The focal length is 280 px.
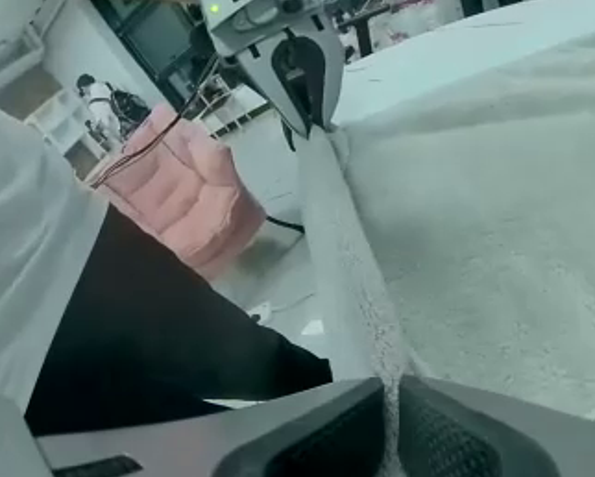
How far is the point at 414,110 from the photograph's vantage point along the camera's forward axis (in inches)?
10.26

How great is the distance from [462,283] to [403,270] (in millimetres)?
37

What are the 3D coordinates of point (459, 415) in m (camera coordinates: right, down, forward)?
(0.043, 0.053, 0.063)

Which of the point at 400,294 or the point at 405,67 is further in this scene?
the point at 405,67

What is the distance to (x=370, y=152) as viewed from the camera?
0.249m

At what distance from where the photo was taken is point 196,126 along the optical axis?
4.725 ft

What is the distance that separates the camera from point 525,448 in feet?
0.130

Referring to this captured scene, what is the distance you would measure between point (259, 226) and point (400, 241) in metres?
1.185

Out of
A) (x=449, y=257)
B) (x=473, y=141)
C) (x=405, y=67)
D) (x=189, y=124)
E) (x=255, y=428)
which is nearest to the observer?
(x=255, y=428)

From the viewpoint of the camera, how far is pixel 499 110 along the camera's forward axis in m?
0.194

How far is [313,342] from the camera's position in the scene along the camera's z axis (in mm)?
1042

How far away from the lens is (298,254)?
138.3cm

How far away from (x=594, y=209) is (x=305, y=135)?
0.245m

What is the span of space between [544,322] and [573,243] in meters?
0.052

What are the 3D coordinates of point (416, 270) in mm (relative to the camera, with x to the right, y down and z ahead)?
(68, 19, 151)

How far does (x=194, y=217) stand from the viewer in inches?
52.86

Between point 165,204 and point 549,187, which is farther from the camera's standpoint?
point 165,204

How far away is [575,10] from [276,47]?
0.493m

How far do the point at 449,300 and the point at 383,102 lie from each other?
10.56 inches

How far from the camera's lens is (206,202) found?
52.63 inches

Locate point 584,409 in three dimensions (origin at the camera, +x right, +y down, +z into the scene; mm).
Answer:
(109, 73, 62)

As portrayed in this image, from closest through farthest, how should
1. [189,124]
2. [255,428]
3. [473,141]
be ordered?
[255,428] < [473,141] < [189,124]

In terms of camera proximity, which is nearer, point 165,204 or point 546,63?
point 546,63
